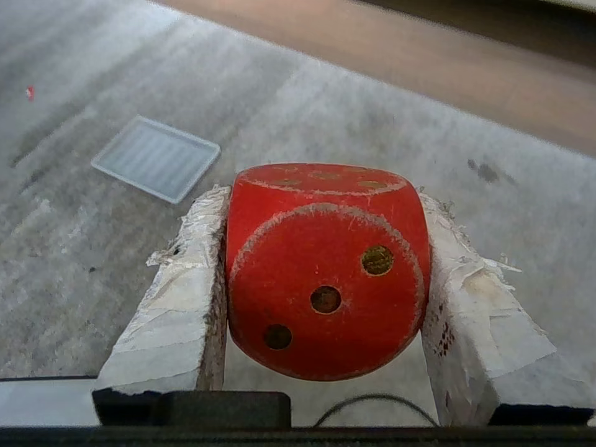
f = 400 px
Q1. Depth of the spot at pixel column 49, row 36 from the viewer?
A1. 128.2 cm

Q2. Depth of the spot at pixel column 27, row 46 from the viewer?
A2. 125.8 cm

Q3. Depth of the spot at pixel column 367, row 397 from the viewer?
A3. 65.6 cm

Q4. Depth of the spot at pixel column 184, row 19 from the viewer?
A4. 128.8 cm

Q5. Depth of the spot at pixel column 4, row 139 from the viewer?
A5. 102.9 cm

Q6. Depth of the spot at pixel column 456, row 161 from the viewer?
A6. 91.3 cm

